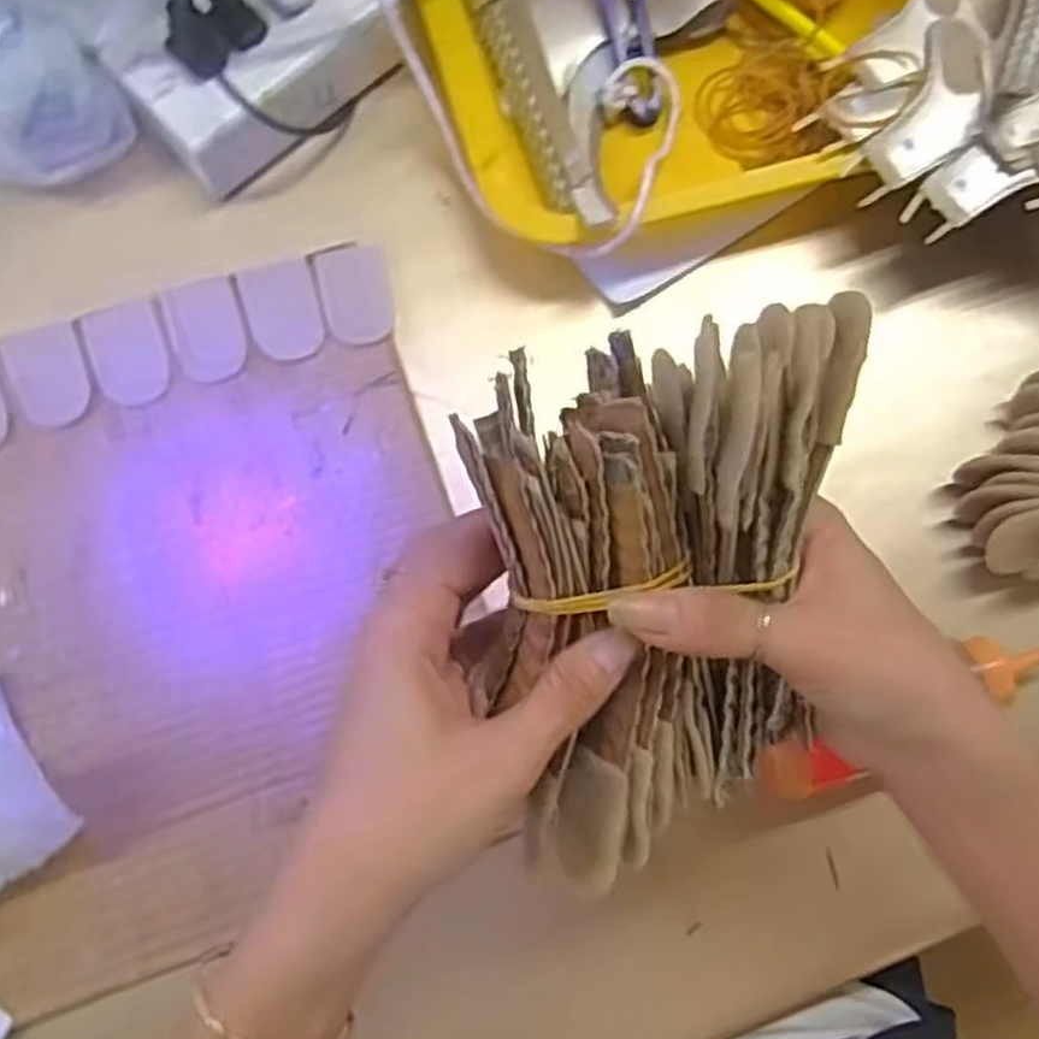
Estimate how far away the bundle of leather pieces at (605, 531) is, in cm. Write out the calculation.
Edge pixels: (612, 333), (612, 884)
Physical span ≈ 18.0 cm
Span in pixels = 884 - 333 = 551 px
Focal length ≈ 960 px
Depth = focal length · physical span / span in pixels = 960 · 18.0 / 551 = 31.4 cm
